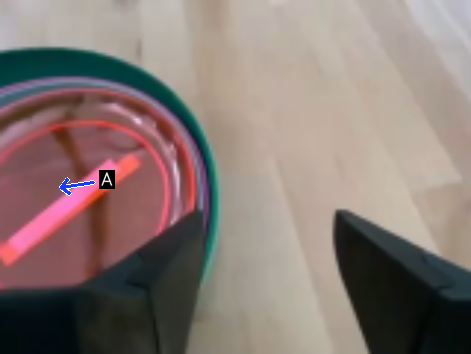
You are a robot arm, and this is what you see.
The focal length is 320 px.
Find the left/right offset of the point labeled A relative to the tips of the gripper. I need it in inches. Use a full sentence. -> For the fingers to line up with the point labeled A, the hand should shift 4.9 in to the left.
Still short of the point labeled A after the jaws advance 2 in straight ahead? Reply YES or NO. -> YES
